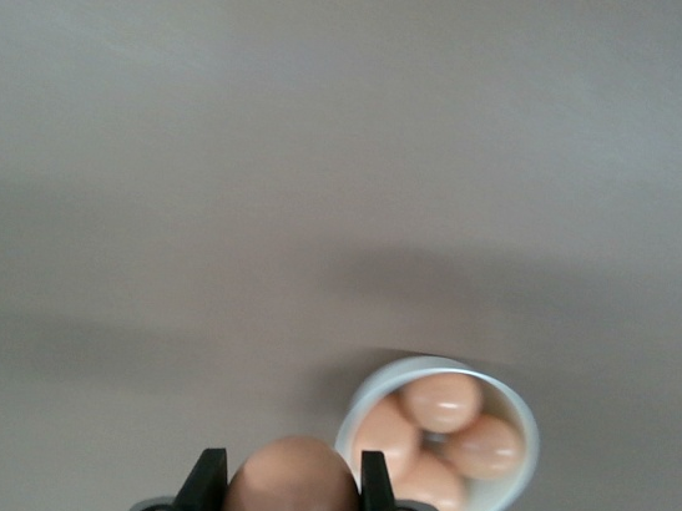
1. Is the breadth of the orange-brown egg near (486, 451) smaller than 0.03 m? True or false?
false
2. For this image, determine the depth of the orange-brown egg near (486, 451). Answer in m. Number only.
0.287
